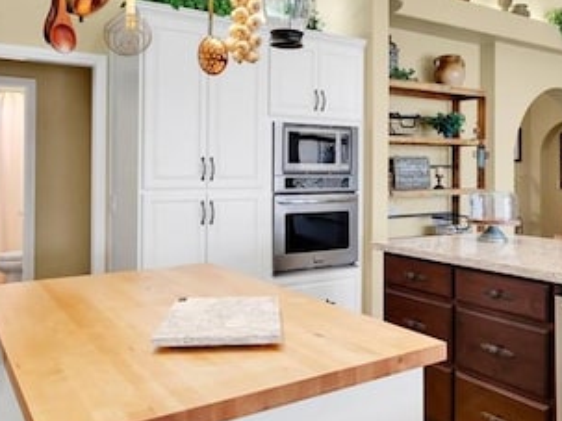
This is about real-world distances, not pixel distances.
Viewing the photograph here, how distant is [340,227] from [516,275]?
1.46 m

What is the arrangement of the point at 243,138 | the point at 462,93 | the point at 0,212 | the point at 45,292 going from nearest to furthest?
1. the point at 45,292
2. the point at 243,138
3. the point at 462,93
4. the point at 0,212

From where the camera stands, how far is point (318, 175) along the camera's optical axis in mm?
3660

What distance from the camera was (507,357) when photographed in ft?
8.31

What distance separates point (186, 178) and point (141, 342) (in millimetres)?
1864

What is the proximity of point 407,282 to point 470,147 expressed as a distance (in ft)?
7.72

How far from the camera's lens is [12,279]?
5726 millimetres

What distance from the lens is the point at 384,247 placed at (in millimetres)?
3224

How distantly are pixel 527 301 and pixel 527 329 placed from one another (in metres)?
0.12

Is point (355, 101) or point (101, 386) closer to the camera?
point (101, 386)

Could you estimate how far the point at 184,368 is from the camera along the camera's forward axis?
4.09ft

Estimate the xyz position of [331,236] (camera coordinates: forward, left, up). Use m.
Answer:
(3.75, -0.33, -0.16)

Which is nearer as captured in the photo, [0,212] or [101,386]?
[101,386]

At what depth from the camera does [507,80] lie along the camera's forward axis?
5.11 meters

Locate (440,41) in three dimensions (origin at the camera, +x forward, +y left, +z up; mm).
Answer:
(4877, -1391, 1472)

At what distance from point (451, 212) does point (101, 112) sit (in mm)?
2967

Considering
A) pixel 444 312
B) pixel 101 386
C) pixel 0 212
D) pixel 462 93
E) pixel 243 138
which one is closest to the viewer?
pixel 101 386

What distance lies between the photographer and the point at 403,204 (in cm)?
468

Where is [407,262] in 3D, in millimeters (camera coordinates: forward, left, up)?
(3060, -666, -264)

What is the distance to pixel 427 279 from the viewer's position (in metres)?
2.92

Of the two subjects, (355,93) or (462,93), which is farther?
(462,93)

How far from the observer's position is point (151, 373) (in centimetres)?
122

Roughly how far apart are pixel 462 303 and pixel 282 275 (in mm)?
1197
